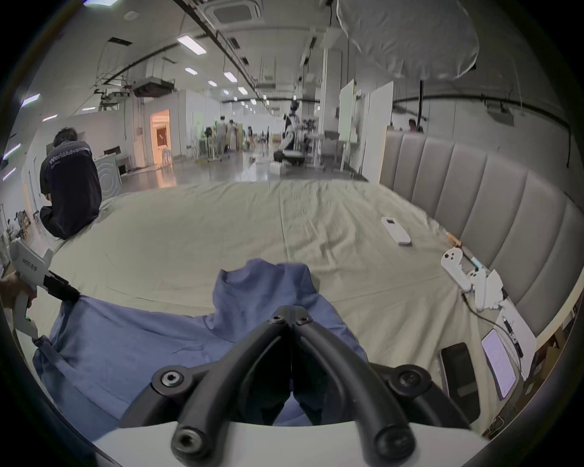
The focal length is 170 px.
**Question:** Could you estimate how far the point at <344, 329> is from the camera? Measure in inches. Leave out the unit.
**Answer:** 8.7

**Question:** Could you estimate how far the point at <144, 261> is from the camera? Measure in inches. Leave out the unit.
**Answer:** 12.4

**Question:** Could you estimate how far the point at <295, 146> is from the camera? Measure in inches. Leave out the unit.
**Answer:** 152.3

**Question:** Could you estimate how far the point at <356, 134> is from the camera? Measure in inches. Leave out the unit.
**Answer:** 125.0

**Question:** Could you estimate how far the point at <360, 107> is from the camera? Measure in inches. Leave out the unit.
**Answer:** 113.4

